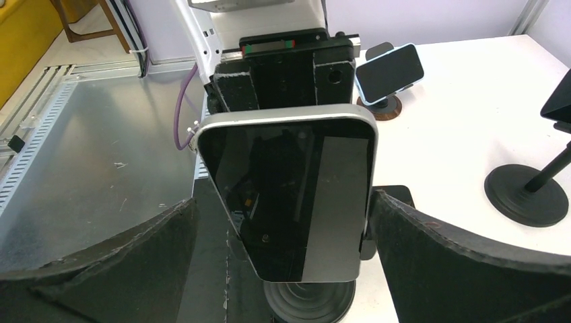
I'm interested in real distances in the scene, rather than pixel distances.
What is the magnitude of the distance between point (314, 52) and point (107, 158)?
0.56 m

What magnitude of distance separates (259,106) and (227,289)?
311 millimetres

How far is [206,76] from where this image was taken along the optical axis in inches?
18.41

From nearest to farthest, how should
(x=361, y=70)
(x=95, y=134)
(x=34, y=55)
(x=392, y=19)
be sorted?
(x=361, y=70), (x=95, y=134), (x=392, y=19), (x=34, y=55)

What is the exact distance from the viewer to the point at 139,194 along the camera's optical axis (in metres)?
0.51

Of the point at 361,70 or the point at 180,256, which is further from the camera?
the point at 361,70

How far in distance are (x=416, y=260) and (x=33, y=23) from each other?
3020mm

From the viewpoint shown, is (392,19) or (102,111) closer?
(102,111)

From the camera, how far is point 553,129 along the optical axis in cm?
56.3

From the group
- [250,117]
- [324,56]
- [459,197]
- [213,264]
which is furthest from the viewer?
[459,197]

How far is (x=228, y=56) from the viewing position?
0.532 ft

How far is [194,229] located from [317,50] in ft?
0.36

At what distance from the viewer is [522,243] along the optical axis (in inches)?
16.65

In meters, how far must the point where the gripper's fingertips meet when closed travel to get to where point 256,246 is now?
0.04

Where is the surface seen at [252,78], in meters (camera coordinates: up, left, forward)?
(0.047, 0.018, 0.158)

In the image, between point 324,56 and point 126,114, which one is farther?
point 126,114

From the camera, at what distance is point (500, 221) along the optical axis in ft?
1.46

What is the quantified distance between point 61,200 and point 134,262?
21.86 inches

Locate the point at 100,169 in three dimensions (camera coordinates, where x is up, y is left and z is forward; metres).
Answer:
(-0.010, 0.353, 0.551)

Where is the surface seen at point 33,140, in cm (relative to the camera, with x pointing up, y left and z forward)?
(5.0, 53.3, 60.9)

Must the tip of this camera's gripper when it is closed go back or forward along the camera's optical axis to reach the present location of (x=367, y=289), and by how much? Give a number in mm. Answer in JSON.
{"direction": "forward", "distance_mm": 243}

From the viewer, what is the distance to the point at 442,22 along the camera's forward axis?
0.78 m

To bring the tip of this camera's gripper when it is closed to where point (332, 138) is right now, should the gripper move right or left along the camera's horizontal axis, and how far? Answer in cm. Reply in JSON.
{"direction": "right", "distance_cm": 1.9}

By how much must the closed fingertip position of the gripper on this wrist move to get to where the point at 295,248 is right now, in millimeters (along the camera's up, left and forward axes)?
(-32, -7, 21)

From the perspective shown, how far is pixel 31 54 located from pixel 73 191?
2.33m

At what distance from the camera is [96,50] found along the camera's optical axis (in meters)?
2.20

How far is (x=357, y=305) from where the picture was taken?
1.248ft
